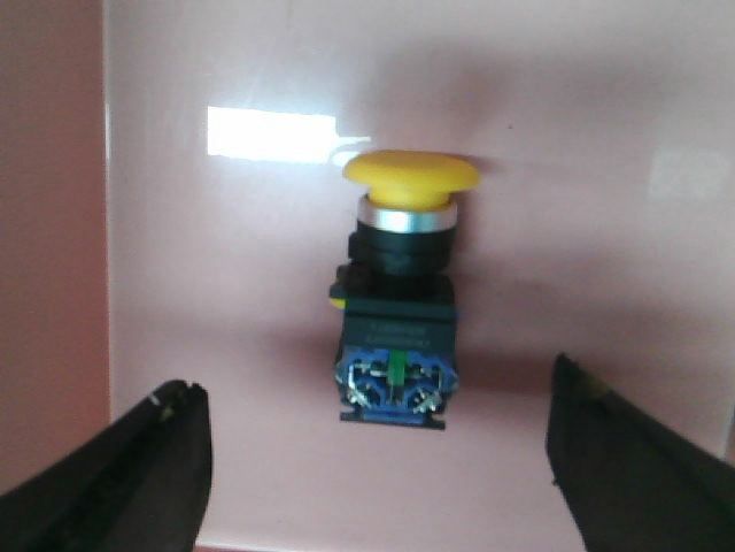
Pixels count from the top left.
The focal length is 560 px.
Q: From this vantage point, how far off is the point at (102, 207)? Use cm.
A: 19.2 cm.
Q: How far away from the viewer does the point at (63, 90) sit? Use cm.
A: 16.7 cm.
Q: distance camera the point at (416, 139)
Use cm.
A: 18.5 cm.
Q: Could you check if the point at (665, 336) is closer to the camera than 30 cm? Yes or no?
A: Yes.
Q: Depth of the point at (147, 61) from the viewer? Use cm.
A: 18.4 cm.
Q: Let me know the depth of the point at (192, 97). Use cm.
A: 18.5 cm.
